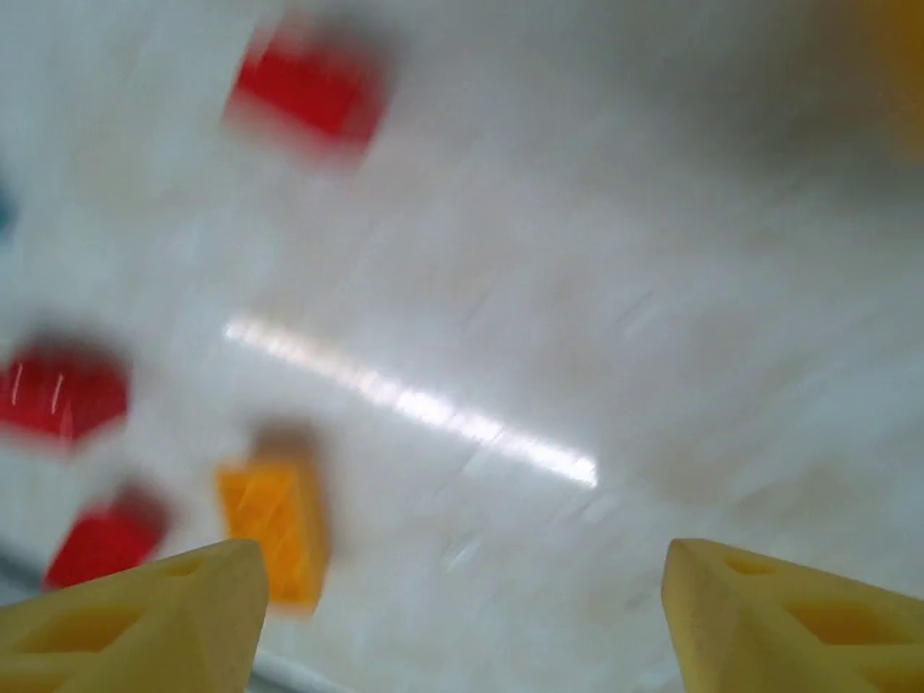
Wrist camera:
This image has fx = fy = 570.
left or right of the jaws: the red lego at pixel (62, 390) left
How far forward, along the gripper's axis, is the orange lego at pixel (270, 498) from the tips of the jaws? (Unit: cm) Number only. 9.5
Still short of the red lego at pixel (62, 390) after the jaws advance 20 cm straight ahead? no
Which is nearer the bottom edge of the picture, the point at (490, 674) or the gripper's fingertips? the point at (490, 674)
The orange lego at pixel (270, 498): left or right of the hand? left
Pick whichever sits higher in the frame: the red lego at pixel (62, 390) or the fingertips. the red lego at pixel (62, 390)
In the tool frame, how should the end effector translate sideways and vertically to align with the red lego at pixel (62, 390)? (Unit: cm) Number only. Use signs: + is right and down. (-14.9, 3.1)
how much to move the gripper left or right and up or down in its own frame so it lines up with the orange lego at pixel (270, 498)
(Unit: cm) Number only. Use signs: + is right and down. (-7.0, 6.6)
